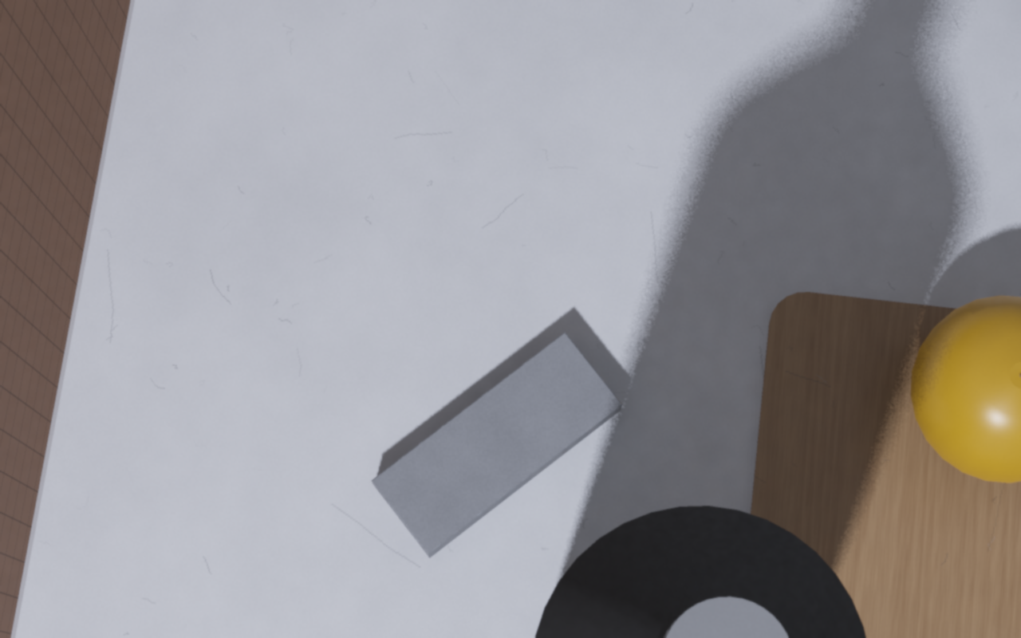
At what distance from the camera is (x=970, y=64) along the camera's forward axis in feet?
2.908

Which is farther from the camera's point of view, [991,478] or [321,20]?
[321,20]

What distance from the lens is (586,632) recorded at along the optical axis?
0.594m

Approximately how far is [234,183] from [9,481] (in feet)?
0.719

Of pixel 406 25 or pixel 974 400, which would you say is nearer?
pixel 974 400

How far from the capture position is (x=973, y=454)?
814mm

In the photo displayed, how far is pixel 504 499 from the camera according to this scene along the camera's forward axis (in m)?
0.854

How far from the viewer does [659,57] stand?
88.7cm

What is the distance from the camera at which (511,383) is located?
848 mm

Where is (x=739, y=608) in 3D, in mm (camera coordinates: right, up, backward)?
(52, -65, -540)

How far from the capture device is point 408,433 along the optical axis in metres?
0.862

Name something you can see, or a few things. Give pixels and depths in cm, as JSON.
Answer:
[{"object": "block", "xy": [497, 444], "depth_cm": 84.4}]

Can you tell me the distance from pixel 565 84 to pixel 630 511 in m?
0.160

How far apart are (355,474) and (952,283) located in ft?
0.749

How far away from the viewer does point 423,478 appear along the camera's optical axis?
2.763ft

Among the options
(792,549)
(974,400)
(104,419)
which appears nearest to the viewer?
(792,549)

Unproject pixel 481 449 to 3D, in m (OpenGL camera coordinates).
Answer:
(-0.010, -0.046, -0.844)

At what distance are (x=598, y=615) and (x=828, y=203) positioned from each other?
1.054 ft
